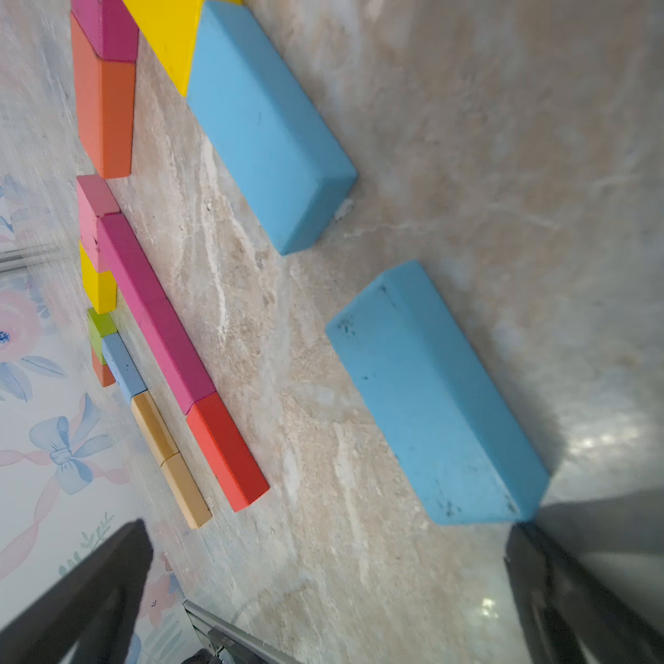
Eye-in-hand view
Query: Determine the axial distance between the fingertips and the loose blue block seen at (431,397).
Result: 0.9 cm
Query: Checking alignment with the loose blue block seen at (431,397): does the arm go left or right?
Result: Right
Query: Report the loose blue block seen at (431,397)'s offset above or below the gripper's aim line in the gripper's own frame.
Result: 3.6 cm up
